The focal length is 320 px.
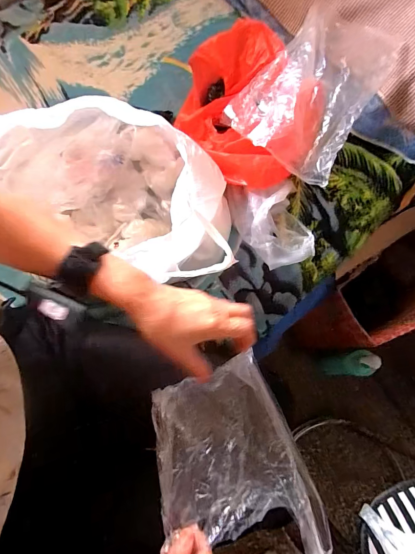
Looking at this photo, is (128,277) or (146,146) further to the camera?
(146,146)

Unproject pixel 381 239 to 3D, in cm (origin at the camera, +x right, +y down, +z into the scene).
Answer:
(34.1, -7.4, 62.2)

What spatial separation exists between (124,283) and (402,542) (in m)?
0.524

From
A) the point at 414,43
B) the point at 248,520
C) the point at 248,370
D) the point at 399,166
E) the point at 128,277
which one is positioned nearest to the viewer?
the point at 128,277

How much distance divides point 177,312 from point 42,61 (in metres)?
0.657

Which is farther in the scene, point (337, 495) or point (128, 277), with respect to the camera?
point (337, 495)

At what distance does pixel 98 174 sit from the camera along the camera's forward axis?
53.9cm

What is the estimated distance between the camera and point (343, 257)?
0.593 m

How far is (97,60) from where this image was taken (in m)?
0.662

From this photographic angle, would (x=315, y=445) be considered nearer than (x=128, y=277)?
No

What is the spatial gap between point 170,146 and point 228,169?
0.105 meters

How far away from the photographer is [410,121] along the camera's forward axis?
56.1 cm

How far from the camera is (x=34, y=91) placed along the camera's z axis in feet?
2.106

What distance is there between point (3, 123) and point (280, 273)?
47.4 cm

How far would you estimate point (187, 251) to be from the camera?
1.599ft

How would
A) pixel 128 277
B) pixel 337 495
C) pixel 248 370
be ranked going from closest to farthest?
pixel 128 277
pixel 248 370
pixel 337 495

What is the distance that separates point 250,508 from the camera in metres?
0.391

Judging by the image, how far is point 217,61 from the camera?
0.596 metres

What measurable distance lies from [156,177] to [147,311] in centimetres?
31.1

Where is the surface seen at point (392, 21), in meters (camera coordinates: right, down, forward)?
(0.316, -0.436, 0.531)

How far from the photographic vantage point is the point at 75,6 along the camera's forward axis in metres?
0.688

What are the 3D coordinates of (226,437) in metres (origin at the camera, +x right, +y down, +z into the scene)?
(0.024, 0.200, 0.404)

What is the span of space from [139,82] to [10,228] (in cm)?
50.1
